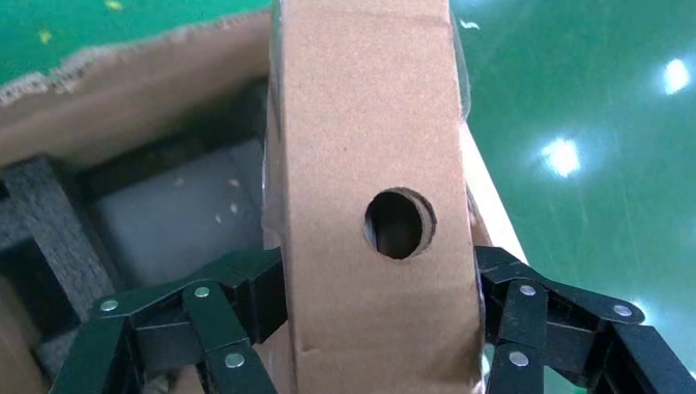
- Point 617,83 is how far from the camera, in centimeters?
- 70.0 cm.
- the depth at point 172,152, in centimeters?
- 51.7 cm.
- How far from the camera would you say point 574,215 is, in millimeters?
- 674 mm.
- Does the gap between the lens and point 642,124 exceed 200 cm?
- No.
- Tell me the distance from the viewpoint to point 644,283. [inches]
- 28.2 in.
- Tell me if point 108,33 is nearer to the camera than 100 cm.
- Yes.
